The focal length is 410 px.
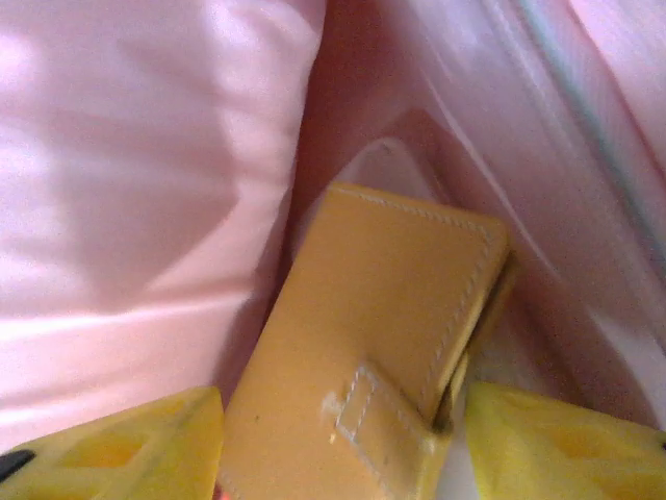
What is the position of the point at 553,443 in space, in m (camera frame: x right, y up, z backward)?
(0.035, -0.030, -0.065)

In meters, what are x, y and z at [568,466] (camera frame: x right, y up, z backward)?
(0.034, -0.030, -0.058)

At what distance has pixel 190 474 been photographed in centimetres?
7.5

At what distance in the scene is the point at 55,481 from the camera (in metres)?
0.058

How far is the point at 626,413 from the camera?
8.9 centimetres

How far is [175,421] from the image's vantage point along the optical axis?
73 millimetres

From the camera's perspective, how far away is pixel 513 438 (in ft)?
0.225

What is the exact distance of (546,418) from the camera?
0.071 m

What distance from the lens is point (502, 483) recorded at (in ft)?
0.242

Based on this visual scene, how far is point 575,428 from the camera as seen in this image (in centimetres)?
6.9

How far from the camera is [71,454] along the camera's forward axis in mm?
65

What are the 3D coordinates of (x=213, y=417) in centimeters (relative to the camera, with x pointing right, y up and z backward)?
(-2.5, -3.5, -8.8)
